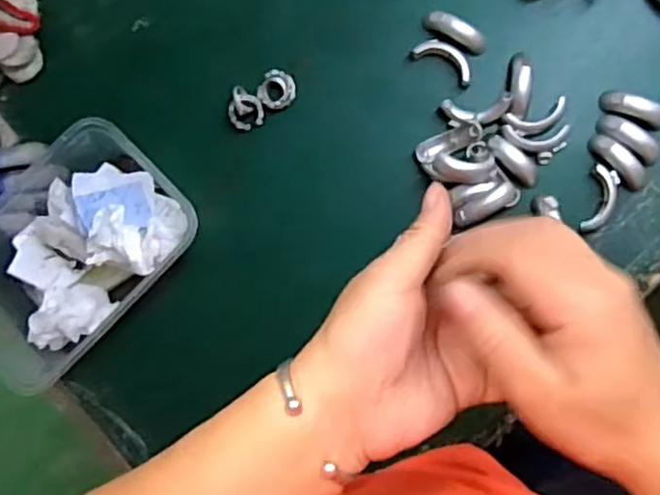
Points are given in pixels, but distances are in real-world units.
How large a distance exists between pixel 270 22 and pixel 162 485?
355mm

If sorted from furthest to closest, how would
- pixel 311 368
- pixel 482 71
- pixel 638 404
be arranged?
pixel 482 71 > pixel 311 368 > pixel 638 404

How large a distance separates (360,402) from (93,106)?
1.154ft

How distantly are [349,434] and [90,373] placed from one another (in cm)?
30.5

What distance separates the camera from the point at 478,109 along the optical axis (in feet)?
1.602

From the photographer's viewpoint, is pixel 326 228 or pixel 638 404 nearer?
pixel 638 404

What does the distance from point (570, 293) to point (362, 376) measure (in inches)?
3.64

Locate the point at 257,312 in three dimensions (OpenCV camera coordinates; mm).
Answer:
(-54, 47, 542)

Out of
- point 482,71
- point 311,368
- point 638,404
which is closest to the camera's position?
point 638,404

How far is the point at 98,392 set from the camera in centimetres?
53.9

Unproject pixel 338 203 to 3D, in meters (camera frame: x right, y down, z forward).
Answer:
(0.008, -0.035, 0.522)

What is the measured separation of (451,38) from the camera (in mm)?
490

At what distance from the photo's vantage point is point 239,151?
1.701 ft

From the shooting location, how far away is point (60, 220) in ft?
1.613

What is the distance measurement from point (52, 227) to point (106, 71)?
0.127 metres

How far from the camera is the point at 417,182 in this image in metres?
0.505

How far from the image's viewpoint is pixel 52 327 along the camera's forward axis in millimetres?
496

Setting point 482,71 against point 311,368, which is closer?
point 311,368

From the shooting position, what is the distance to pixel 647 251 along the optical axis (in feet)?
1.569

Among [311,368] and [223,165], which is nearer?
[311,368]

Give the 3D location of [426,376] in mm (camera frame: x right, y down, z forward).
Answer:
(46, 58, 321)

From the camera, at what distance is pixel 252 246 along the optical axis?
21.03 inches

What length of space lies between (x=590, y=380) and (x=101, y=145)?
0.369m
